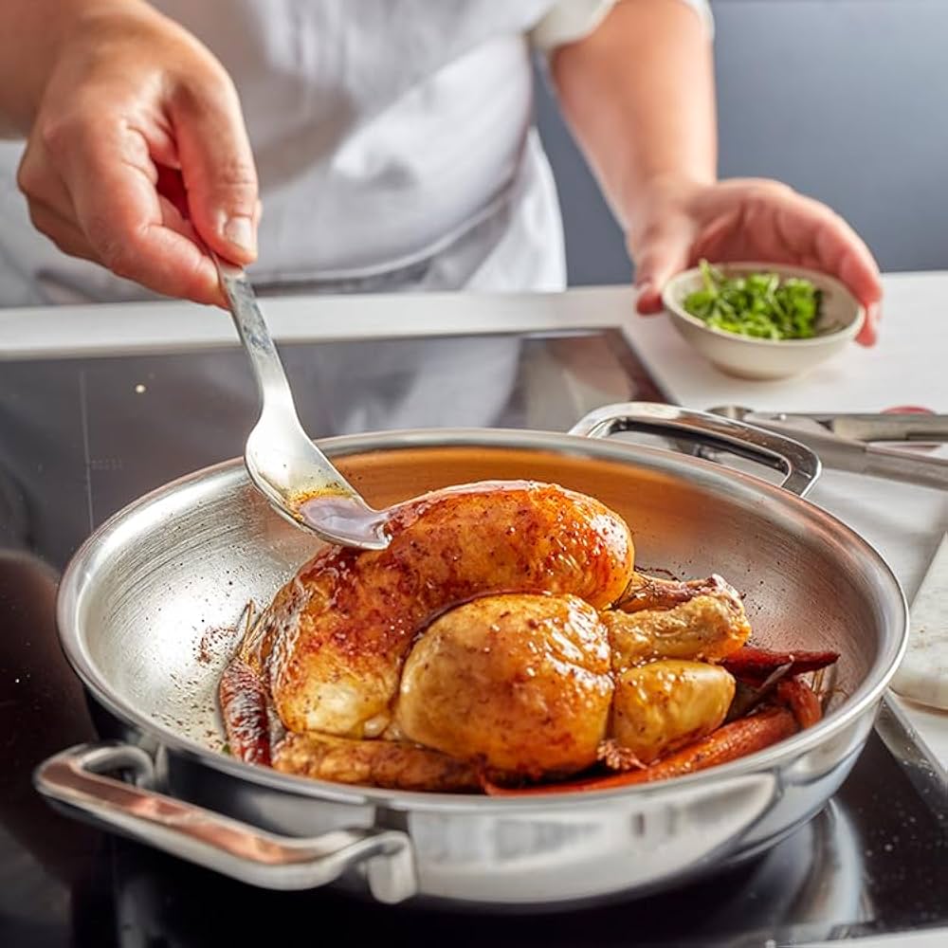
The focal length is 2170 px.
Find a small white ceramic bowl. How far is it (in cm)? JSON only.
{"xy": [766, 351], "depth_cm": 108.5}
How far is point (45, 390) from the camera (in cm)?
108.7
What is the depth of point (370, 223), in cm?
131.6
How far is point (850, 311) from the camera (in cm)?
114.8
